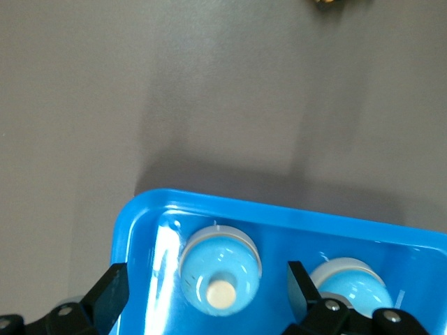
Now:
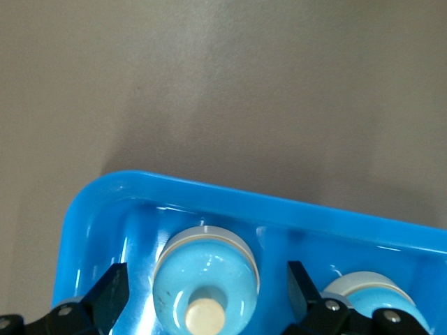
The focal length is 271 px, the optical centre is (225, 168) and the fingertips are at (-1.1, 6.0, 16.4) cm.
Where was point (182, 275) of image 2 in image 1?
[202, 264]
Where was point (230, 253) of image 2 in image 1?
[238, 247]
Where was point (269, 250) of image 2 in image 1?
[270, 243]
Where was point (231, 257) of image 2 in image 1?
[239, 250]
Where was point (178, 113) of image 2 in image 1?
[193, 137]
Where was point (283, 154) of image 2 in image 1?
[278, 168]
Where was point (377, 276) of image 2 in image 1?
[355, 261]
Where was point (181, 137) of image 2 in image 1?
[197, 156]
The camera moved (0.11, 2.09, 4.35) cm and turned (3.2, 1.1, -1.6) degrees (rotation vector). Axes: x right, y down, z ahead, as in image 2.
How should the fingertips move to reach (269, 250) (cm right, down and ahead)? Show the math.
Match in image 1: (270, 243)
Lens distortion: small
With the camera's turn undone = (270, 243) rotated by (-3.2, -1.1, 1.6) degrees = (263, 260)
Shift in y = 260 - 250 = 10 px
Pixels from centre = 260 - 168 = 92 px
Depth = (focal length * move down - pixels from centre * move ahead) / shift = (271 * 2.09 - 92 * 4.35) / 10 = (566.39 - 400.2) / 10 = 166.19 / 10 = 16.6 cm
Right of the camera = (x - centre x) * depth / focal length = (269 - 225) * 16.6 / 271 = 2.7 cm
Down from the camera = (y - centre y) * depth / focal length = (250 - 168) * 16.6 / 271 = 5.0 cm
From the fingertips = (right, down, depth) - fingertips = (2.7, 5.0, 16.6) - (-1.1, 6.0, 16.4) = (3.8, -1.0, 0.2) cm
Between the fingers? maybe
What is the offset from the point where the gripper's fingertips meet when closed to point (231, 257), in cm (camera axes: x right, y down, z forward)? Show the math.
Match in image 1: (239, 250)
Lens distortion: small
With the camera's turn undone = (239, 250) rotated by (-3.2, -1.1, 1.6) degrees = (231, 267)
Shift in y = 267 - 257 = 10 px
Pixels from centre = 267 - 168 = 99 px
Depth = (focal length * move down - pixels from centre * move ahead) / shift = (271 * 2.09 - 99 * 4.35) / 10 = (566.39 - 430.65) / 10 = 135.74 / 10 = 13.6 cm
Right of the camera = (x - centre x) * depth / focal length = (231 - 225) * 13.6 / 271 = 0.3 cm
Down from the camera = (y - centre y) * depth / focal length = (257 - 168) * 13.6 / 271 = 4.5 cm
From the fingertips = (right, down, depth) - fingertips = (0.3, 4.5, 13.6) - (-1.1, 6.0, 16.4) = (1.4, -1.5, -2.8) cm
Between the fingers? no
